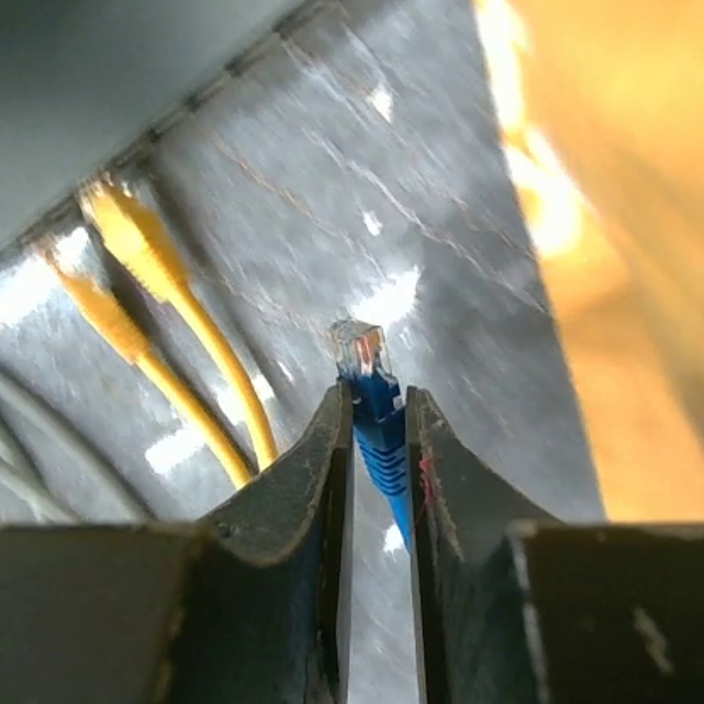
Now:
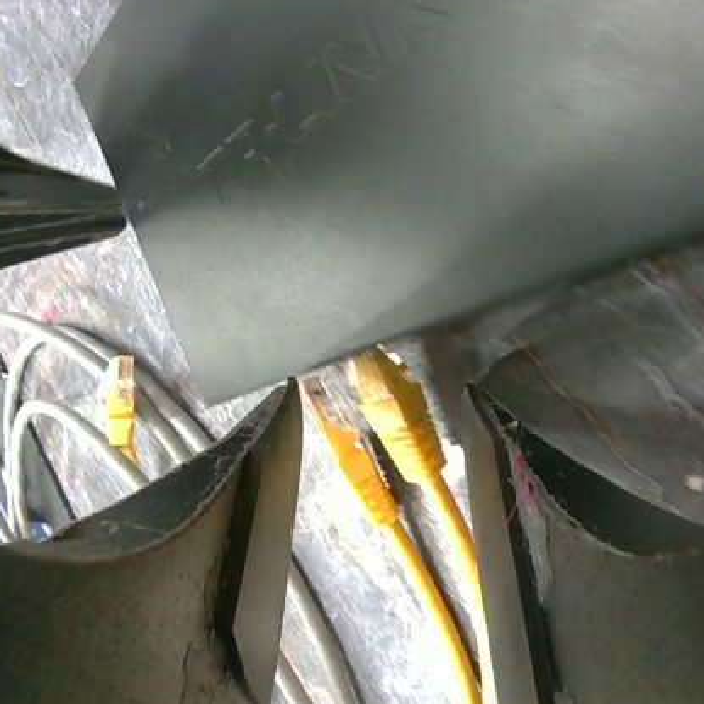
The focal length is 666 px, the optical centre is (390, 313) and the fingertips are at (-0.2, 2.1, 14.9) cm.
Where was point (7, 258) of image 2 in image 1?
out of view
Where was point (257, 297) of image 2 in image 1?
out of view
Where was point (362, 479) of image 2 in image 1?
[108, 320]
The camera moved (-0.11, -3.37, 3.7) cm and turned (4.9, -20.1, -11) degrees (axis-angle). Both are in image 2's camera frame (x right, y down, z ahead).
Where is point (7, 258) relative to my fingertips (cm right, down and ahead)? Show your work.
Match in image 1: out of view, so can't triangulate
Depth by eye ≈ 17.4 cm
Right of the camera = (x - centre x) × depth / focal length = (7 - 390) × 17.4 / 666 = -10.0 cm
Down from the camera = (y - centre y) × depth / focal length = (258 - 313) × 17.4 / 666 = -1.4 cm
Offset = (right, down, depth) - fingertips = (-10.0, -1.4, 17.4) - (-0.2, 2.1, 14.9) = (-9.8, -3.5, 2.5) cm
Would the fingertips close on that exact spot? no
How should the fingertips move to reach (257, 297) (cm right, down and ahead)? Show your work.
Match in image 1: out of view, so can't triangulate
Depth by eye ≈ 15.5 cm
Right of the camera = (x - centre x) × depth / focal length = (257 - 390) × 15.5 / 666 = -3.1 cm
Down from the camera = (y - centre y) × depth / focal length = (297 - 313) × 15.5 / 666 = -0.4 cm
Offset = (right, down, depth) - fingertips = (-3.1, -0.4, 15.5) - (-0.2, 2.1, 14.9) = (-2.9, -2.5, 0.6) cm
Would the fingertips close on that exact spot? no
